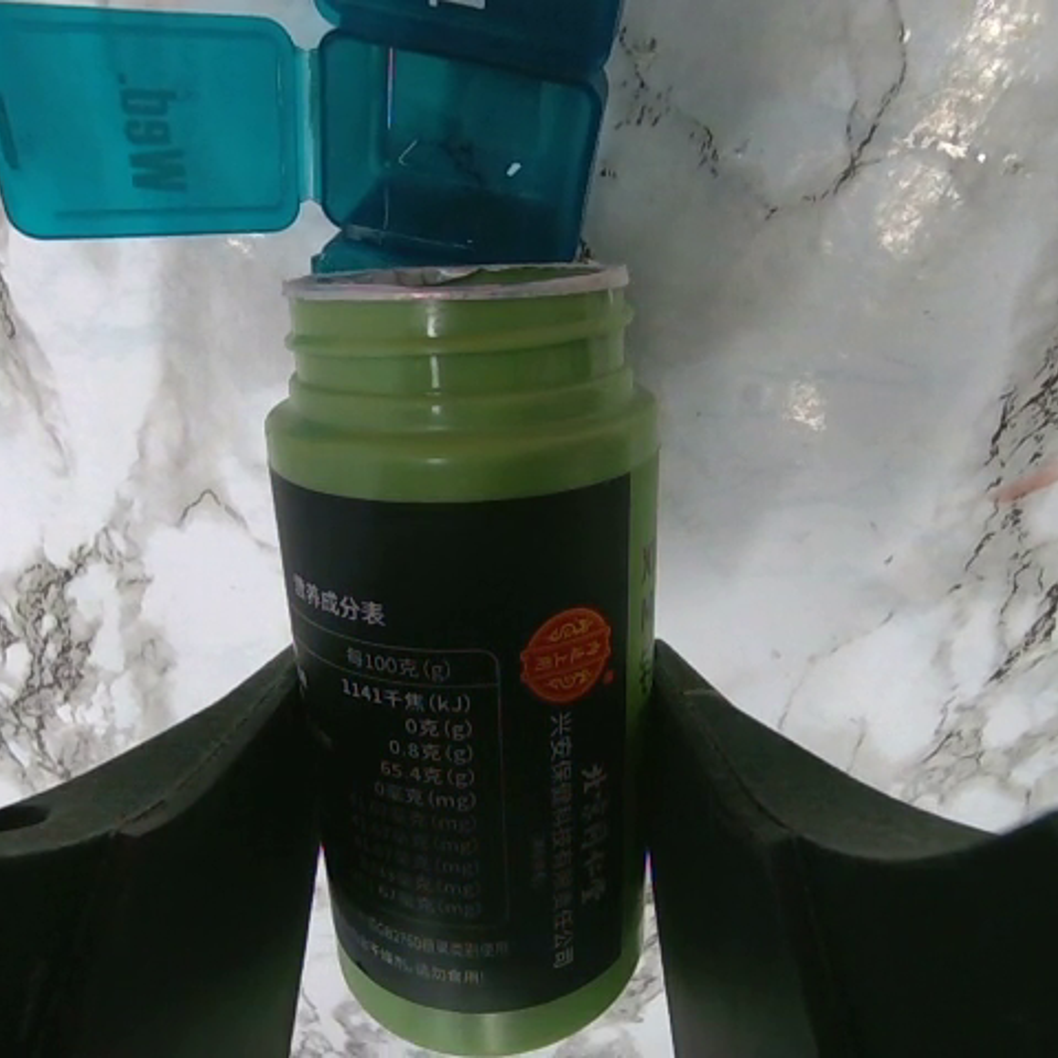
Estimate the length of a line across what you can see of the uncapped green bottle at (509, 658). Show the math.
True size ≈ 4.5 cm
Edge pixels: (299, 669), (653, 651)
Apparent size = √((653 − 299)² + (669 − 651)²) = 354 px
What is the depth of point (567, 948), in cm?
11.5
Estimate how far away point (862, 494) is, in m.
0.17
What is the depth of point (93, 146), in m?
0.11
